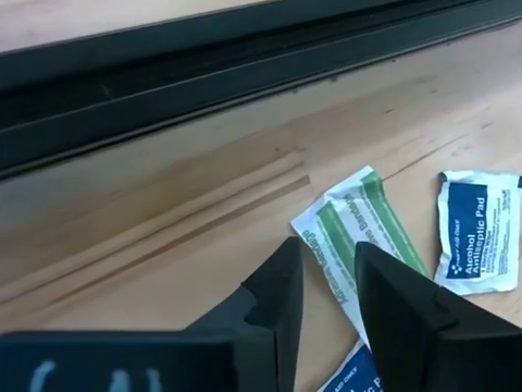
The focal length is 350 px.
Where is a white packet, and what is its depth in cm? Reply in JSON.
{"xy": [479, 201], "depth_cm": 13.2}
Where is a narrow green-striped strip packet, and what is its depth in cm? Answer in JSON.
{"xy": [348, 218], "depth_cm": 10.8}
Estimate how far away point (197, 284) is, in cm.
9.2
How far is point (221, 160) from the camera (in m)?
0.093
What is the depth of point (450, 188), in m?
0.126
